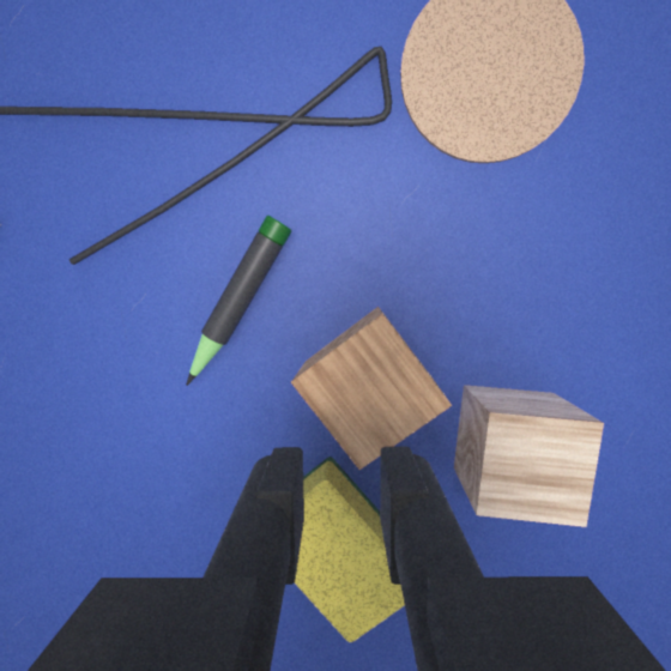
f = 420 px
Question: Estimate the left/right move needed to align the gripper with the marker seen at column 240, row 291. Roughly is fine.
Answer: 2 inches to the left

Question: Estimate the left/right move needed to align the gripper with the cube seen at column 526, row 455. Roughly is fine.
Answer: 4 inches to the right

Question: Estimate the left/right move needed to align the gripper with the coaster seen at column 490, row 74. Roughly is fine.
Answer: 3 inches to the right

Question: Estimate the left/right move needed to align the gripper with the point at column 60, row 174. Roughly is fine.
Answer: 7 inches to the left

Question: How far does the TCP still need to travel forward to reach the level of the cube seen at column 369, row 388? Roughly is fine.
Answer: 3 inches

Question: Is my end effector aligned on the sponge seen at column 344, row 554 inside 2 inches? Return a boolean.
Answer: false

